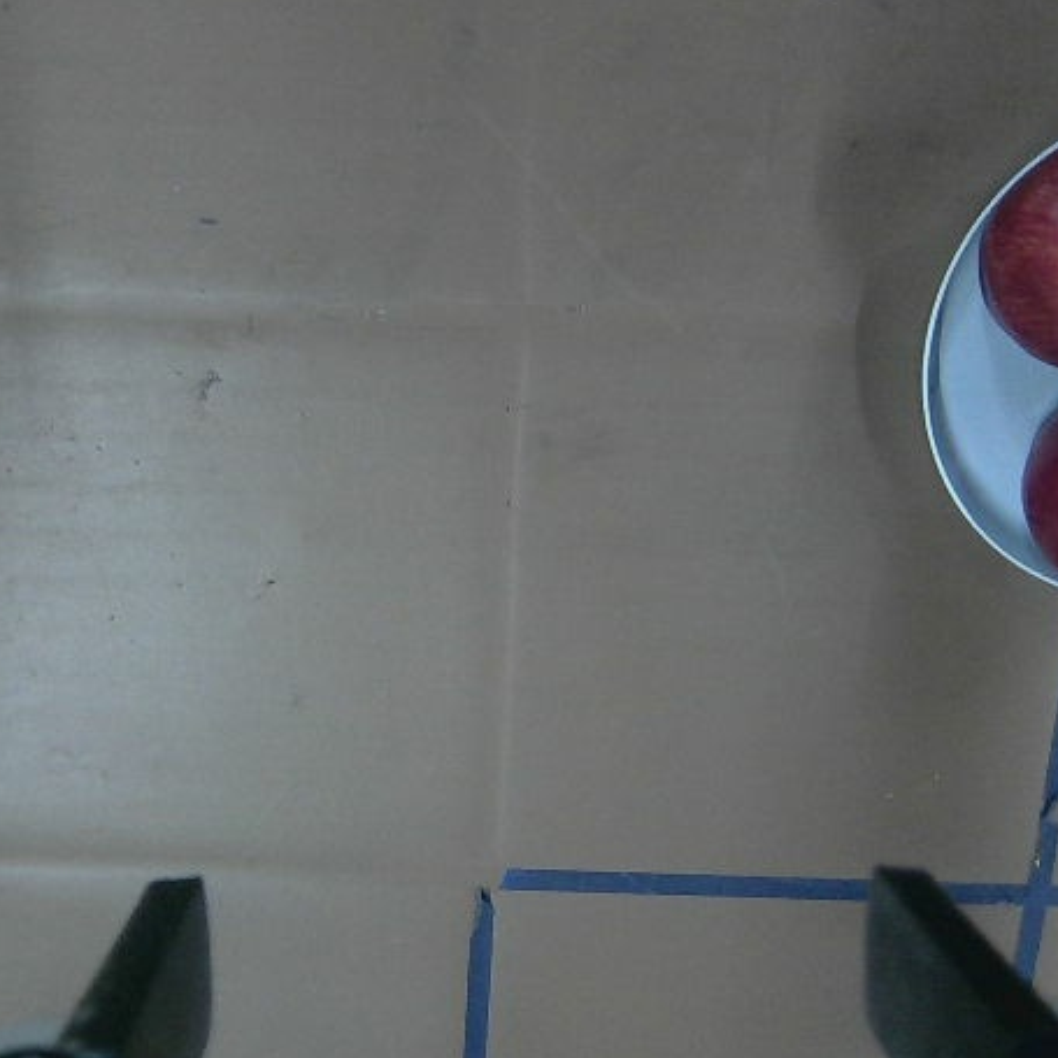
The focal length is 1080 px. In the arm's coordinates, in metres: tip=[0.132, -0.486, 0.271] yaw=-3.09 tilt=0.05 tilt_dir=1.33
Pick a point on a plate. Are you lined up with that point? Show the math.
Plate: pixel (959, 396)
Where the gripper would land: (491, 549)
Gap right in the image ≈ 0.178 m
Gap up in the image ≈ 0.057 m
Image right, in the arm's axes = (cos(yaw), sin(yaw)) = (cos(-3.09), sin(-3.09)) = (-0.999, -0.052)
Image up, in the arm's axes = (-sin(yaw), cos(yaw)) = (0.052, -0.999)
Move = gap right · image right + gap up · image up = 0.178 · (-0.999, -0.052) + 0.057 · (0.052, -0.999) = (-0.175, -0.066) m
New position = tip + move = (0.132, -0.486) + (-0.175, -0.066) = (-0.043, -0.552) m
Length of the move = √((-0.175)² + (-0.066)²) = 0.187 m
Lined up (within 0.02 m)? 0.187 ≥ 0.02, so no
